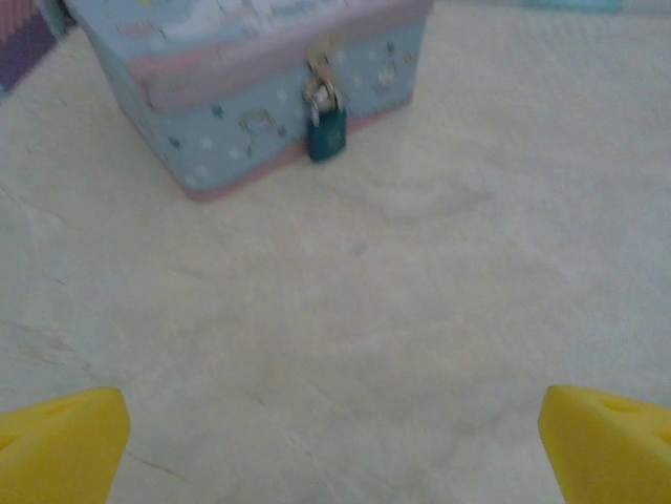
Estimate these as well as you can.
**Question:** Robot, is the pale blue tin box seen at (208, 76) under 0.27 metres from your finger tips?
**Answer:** yes

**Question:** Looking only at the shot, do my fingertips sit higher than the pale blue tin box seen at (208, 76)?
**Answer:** no

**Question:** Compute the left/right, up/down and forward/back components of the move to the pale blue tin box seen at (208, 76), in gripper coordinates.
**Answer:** 0.052 metres to the left / 0.064 metres up / 0.122 metres forward

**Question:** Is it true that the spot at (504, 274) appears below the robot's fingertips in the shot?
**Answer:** no

